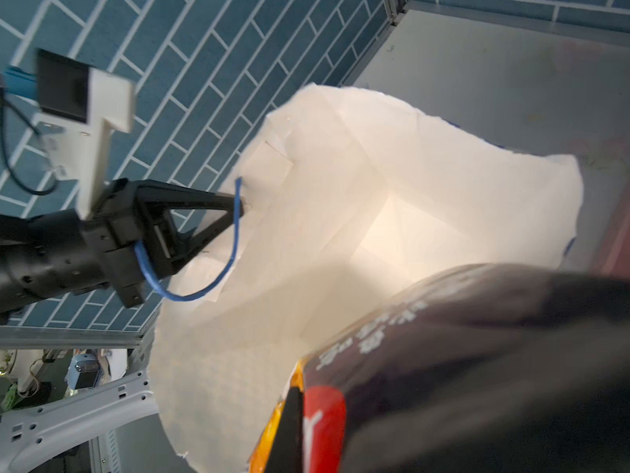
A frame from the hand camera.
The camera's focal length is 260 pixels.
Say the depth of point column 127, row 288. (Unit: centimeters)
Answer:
18
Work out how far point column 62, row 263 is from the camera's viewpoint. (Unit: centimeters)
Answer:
17
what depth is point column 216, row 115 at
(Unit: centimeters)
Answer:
52
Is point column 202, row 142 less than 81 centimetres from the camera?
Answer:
Yes
